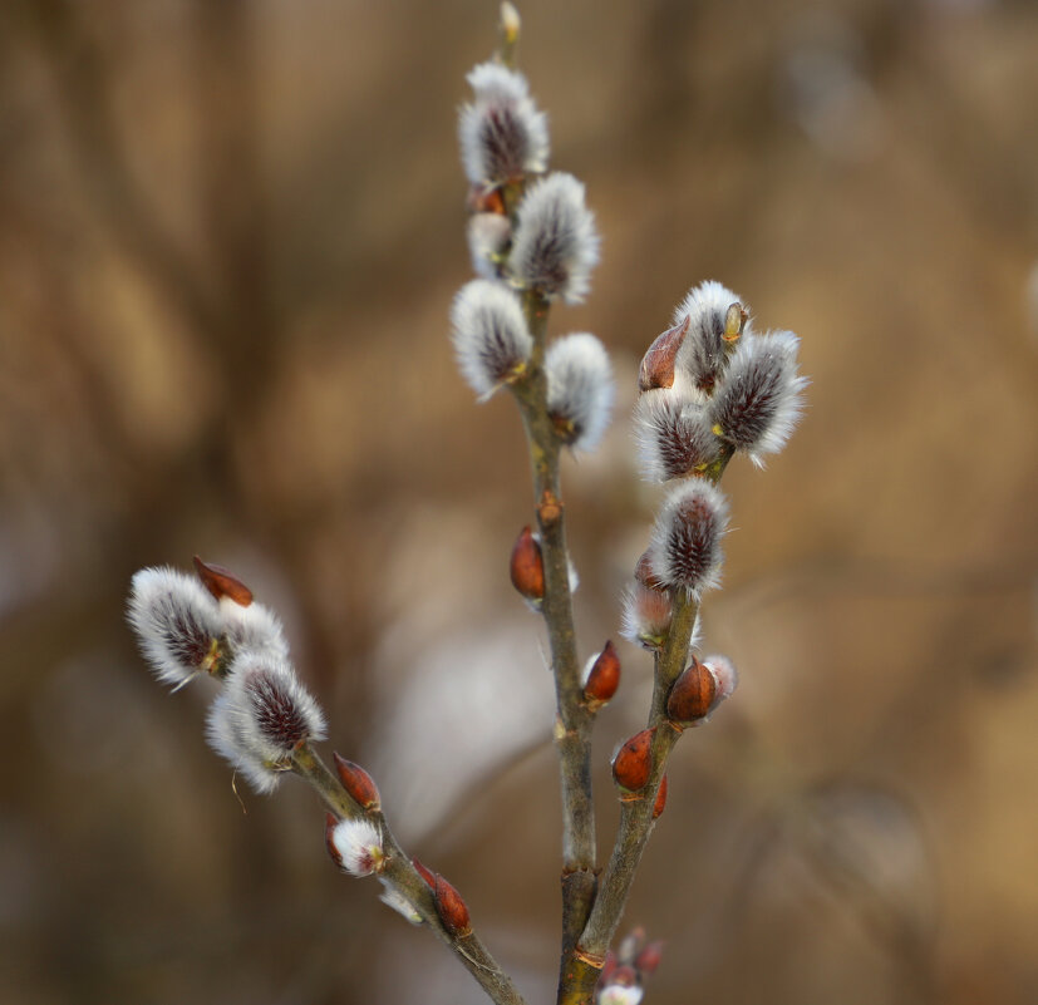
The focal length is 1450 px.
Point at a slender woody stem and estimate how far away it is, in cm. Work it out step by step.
Location: (562, 646)
Opposite edges: (532, 295), (567, 952)
Size in the image = √((567 − 532)² + (952 − 295)²) = 658 px
Actual size ≈ 8.9 cm
Depth = focal length × actual size / size in the image = 1450 × 8.9 / 658 = 19.6 cm
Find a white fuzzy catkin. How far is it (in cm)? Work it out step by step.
Location: (262, 718)
Opposite edges: (257, 791), (267, 654)
Size in the image = √((267 − 257)² + (791 − 654)²) = 137 px
Actual size ≈ 1.8 cm
Depth = focal length × actual size / size in the image = 1450 × 1.8 / 137 = 19.1 cm
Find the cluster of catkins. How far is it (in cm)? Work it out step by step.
Location: (526, 259)
Opposite edges: (488, 63), (571, 447)
Size in the image = √((571 − 488)² + (447 − 63)²) = 393 px
Actual size ≈ 5.1 cm
Depth = focal length × actual size / size in the image = 1450 × 5.1 / 393 = 18.8 cm
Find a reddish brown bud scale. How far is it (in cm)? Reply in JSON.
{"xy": [527, 566], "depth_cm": 19.4}
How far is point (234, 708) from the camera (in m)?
0.186
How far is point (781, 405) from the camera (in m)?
0.183
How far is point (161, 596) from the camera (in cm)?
19.1
